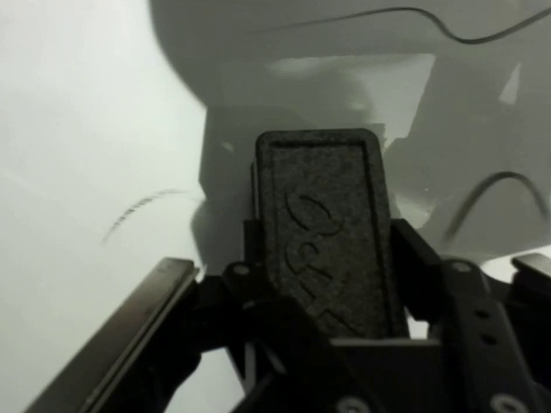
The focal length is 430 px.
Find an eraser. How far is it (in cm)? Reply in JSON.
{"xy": [325, 191], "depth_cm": 15.9}
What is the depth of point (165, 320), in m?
0.100
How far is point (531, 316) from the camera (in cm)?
11.4
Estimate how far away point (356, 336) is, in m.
0.140
